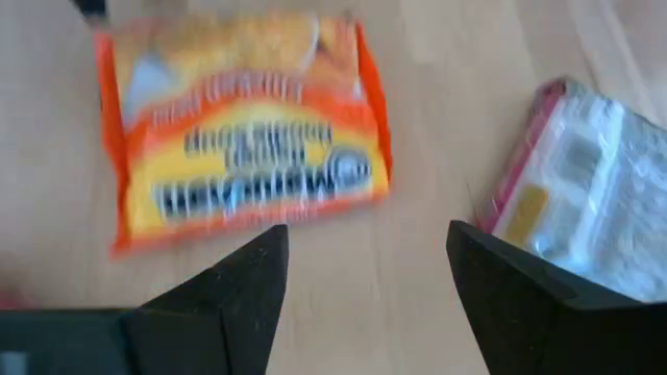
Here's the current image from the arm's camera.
Operator: Suppose the orange chicken packet near (245, 146) stays put and the silvery-backed packet near (584, 198) is blown away from it. Would the silvery-backed packet near (584, 198) drift to the right in the photo?
a) yes
b) no
Robot: a
Operator: If motion from the silvery-backed packet near (584, 198)'s position to the orange chicken packet near (245, 146)'s position continued one more equal step, would it end up to the left or right of the orange chicken packet near (245, 146)?
a) left
b) right
Robot: a
